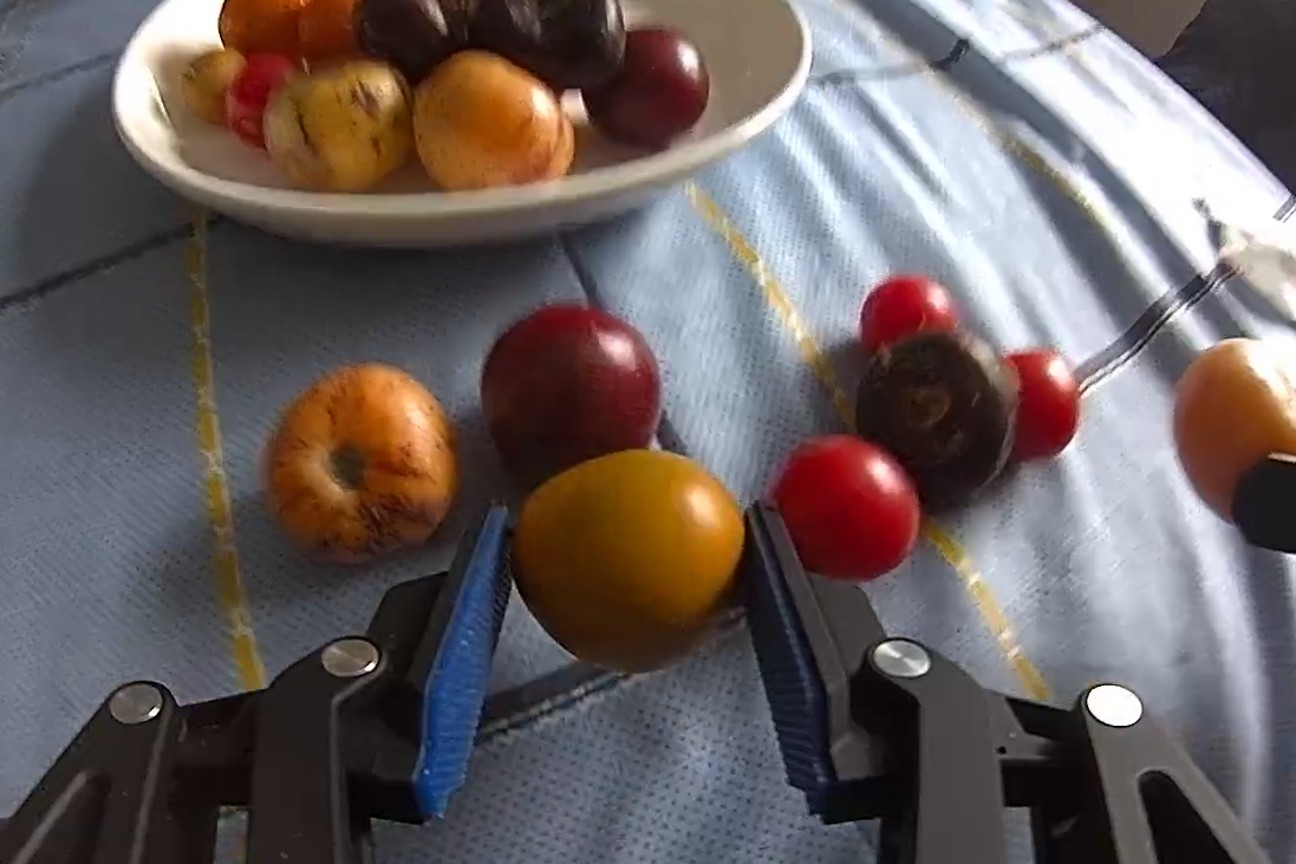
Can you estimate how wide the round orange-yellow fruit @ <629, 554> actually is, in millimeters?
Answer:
36 mm
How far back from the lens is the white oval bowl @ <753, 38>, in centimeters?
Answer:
25.7 cm
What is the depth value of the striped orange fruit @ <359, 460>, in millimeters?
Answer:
130 mm
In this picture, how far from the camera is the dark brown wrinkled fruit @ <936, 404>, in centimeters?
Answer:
15.4 cm
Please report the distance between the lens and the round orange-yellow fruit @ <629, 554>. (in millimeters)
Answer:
101 mm
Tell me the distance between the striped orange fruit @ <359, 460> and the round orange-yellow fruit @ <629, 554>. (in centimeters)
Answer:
5.9 cm
